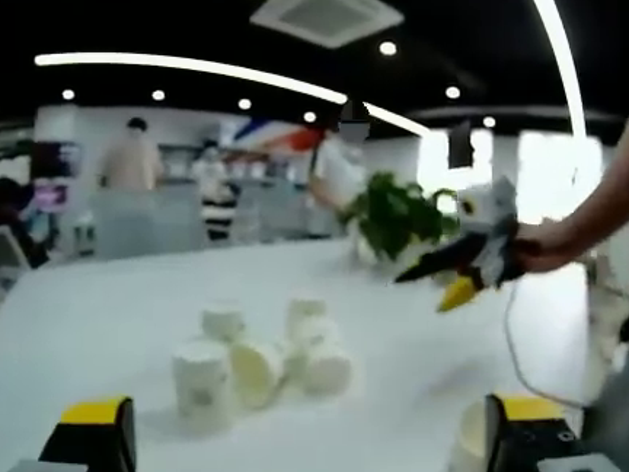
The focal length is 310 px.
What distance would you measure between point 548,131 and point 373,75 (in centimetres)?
317.8

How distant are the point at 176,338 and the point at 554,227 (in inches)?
22.25

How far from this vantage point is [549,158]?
407.0 centimetres

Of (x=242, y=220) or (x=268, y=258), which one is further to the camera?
(x=242, y=220)

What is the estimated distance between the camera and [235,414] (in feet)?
0.874

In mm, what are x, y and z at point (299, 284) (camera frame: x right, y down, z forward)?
(-37, 120, 761)

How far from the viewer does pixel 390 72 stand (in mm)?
3935

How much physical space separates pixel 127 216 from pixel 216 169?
350.6 centimetres

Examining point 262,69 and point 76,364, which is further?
point 262,69

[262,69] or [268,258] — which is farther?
[262,69]

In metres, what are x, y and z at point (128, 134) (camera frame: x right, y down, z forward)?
(-1.465, -0.853, 2.079)

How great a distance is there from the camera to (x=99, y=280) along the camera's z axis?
2.231 feet

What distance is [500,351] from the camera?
1.390ft

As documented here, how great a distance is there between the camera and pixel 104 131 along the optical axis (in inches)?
153.16

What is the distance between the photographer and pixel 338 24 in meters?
2.175

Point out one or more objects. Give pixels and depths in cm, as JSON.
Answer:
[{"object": "potted plant", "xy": [399, 216], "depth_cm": 81.1}, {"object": "single cup", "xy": [468, 462], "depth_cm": 13.6}]

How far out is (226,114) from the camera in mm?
5271

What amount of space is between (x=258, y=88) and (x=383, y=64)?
2653 millimetres
